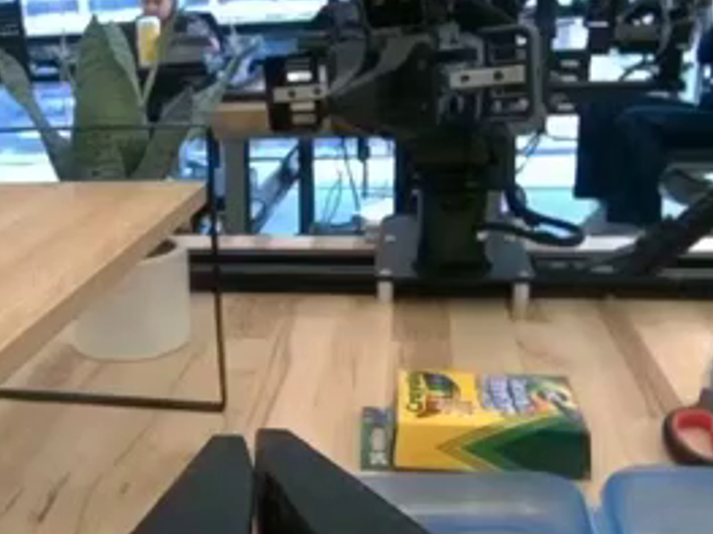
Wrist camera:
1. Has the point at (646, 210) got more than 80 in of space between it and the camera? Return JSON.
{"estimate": true}
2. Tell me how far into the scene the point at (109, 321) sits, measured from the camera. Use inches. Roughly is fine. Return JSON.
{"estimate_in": 24}
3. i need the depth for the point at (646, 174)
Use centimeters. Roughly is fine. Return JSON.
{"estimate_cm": 297}
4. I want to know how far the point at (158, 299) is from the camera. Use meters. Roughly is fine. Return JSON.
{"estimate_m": 0.61}
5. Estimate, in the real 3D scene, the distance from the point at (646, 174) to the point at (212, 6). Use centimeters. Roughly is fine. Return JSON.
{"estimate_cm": 180}
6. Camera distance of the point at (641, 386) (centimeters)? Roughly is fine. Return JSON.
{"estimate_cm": 60}
